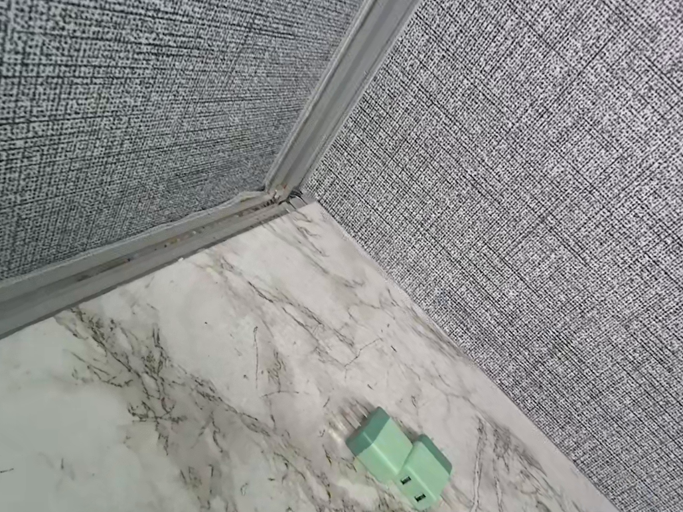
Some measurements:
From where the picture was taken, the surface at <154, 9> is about 303 millimetres away.
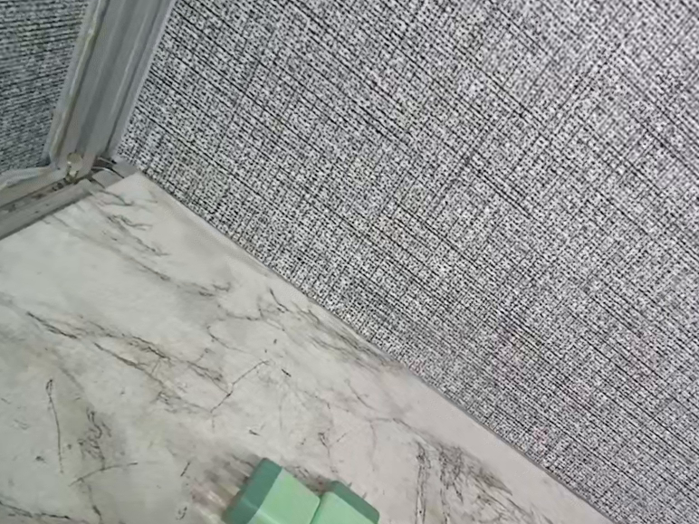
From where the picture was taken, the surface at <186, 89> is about 577 millimetres away.
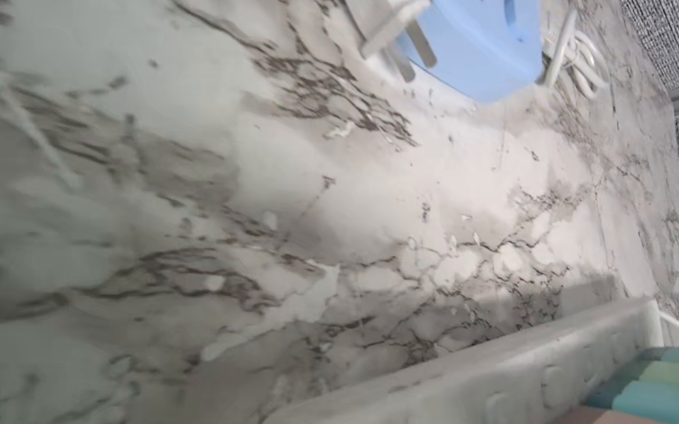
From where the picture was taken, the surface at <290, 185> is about 123 millimetres away.
